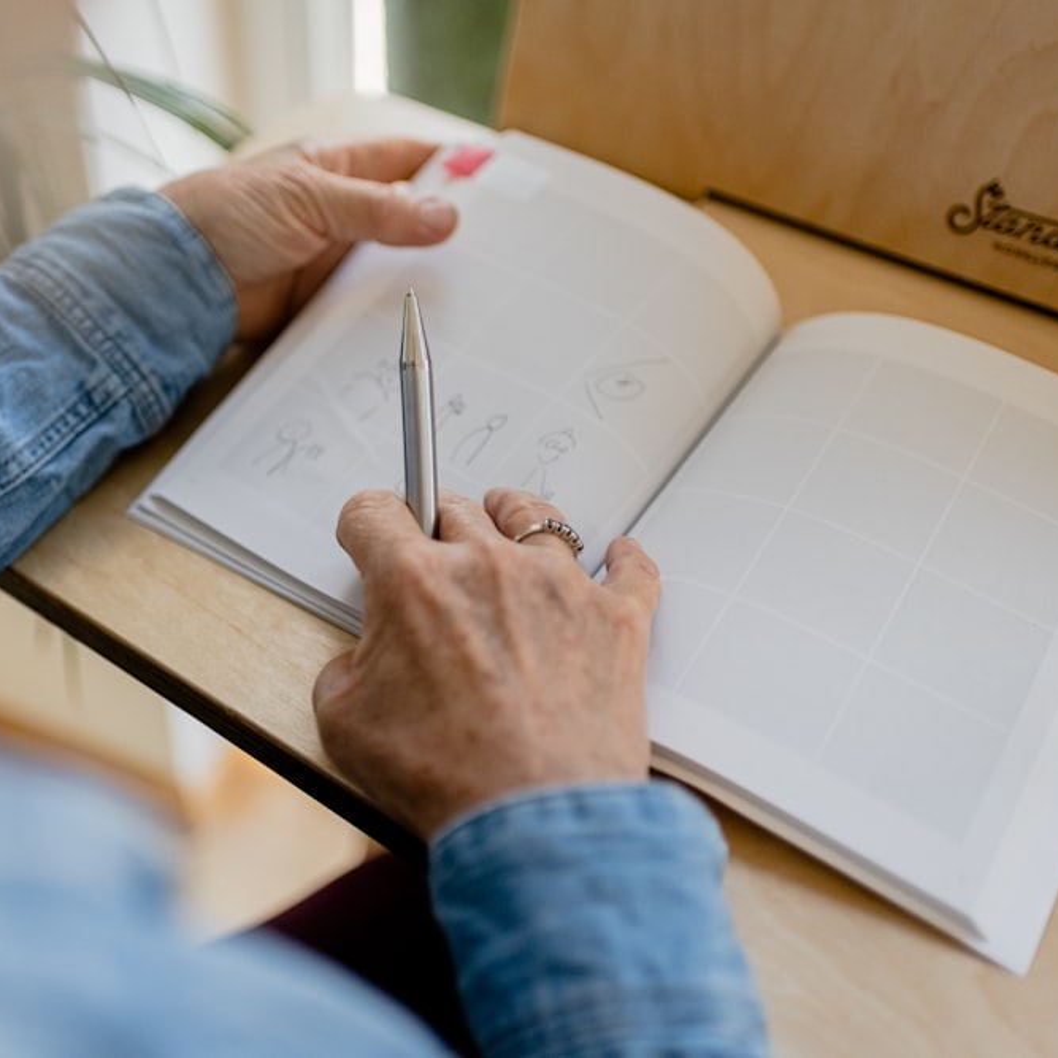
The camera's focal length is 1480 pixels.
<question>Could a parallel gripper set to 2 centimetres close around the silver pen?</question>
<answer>yep</answer>
